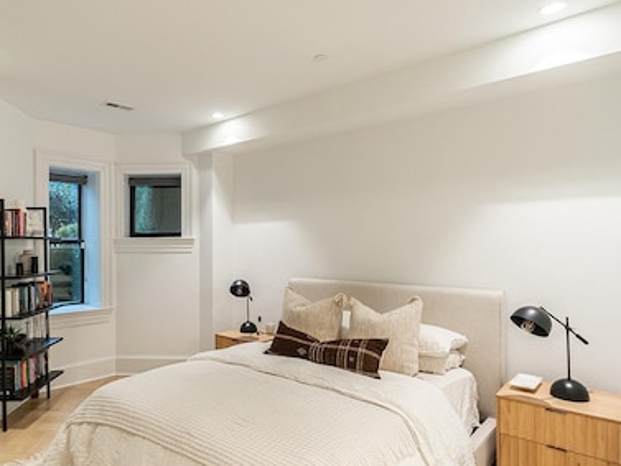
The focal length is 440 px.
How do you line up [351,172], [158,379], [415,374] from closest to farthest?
[158,379]
[415,374]
[351,172]

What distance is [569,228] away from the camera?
3.03 metres

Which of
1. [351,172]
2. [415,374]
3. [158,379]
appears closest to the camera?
[158,379]

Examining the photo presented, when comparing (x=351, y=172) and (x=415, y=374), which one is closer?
(x=415, y=374)

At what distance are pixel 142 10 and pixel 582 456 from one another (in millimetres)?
3173

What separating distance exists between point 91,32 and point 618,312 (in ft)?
11.1

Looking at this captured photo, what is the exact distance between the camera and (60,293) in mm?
4300

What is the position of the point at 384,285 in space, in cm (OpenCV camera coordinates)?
(53, 41, 357)

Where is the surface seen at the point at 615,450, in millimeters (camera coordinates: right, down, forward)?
(1416, 1053, 2408)

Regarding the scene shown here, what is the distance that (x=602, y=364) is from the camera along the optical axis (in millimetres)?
2904

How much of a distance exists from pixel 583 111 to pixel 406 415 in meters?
2.11

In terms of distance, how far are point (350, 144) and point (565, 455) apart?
2547 mm

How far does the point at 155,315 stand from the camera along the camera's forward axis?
14.8 ft

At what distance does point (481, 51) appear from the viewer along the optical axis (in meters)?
2.93

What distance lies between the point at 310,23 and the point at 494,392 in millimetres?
2548

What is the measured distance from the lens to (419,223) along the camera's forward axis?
11.7 feet

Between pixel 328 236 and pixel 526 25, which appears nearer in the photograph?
pixel 526 25

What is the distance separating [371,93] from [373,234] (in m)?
1.11

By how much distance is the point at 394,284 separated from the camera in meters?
3.64

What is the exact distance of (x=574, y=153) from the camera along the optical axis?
3.03 m

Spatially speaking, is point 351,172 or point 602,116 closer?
point 602,116

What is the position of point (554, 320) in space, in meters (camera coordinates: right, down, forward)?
(1.44, 0.55, 3.04)

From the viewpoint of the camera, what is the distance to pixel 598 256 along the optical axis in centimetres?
294
